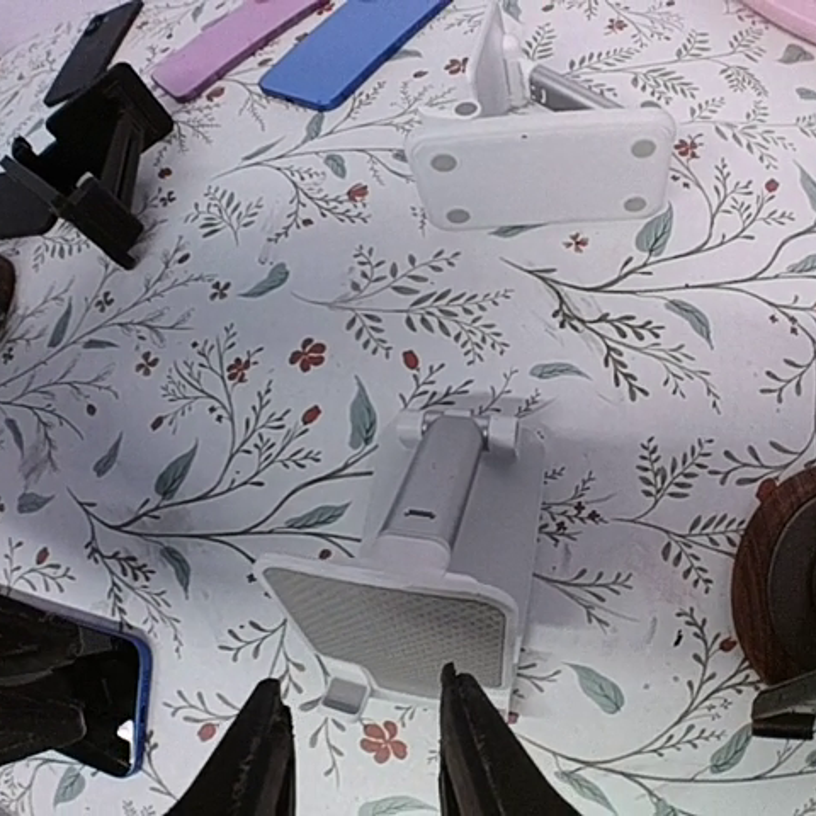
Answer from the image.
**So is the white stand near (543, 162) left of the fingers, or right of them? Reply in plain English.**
In the photo, the white stand near (543, 162) is found to the right of the gripper.

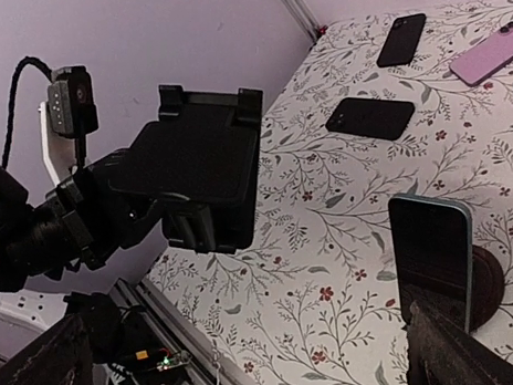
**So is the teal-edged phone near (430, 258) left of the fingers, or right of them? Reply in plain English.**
In the photo, the teal-edged phone near (430, 258) is found to the right of the gripper.

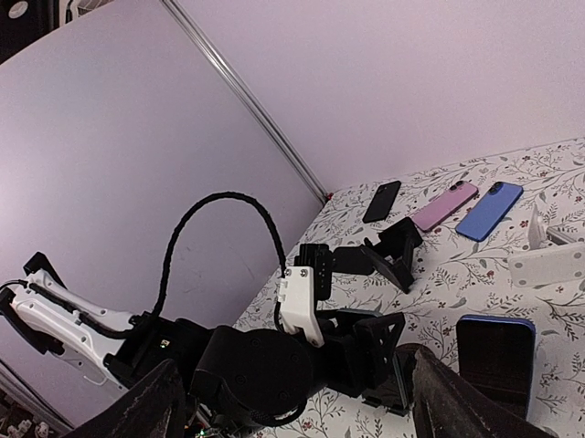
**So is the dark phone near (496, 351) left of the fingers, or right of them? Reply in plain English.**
In the photo, the dark phone near (496, 351) is found to the right of the gripper.

